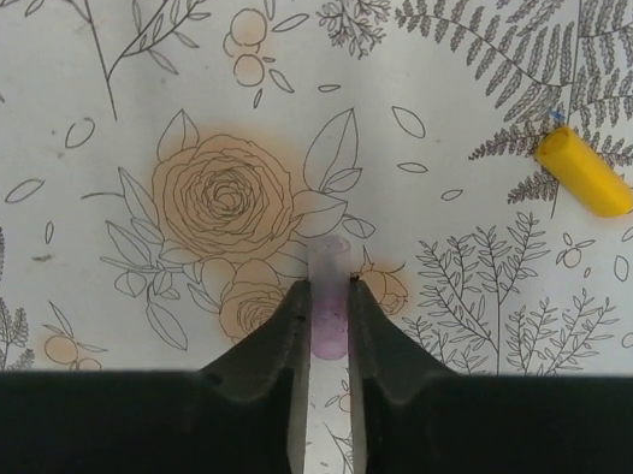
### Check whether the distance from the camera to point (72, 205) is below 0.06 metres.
No.

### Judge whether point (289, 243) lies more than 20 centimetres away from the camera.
No.

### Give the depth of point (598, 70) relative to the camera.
~12.7 centimetres.

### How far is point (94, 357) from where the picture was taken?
~16.1 centimetres.

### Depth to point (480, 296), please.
~15.7 centimetres.

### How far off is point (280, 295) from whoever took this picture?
~15.3 centimetres.

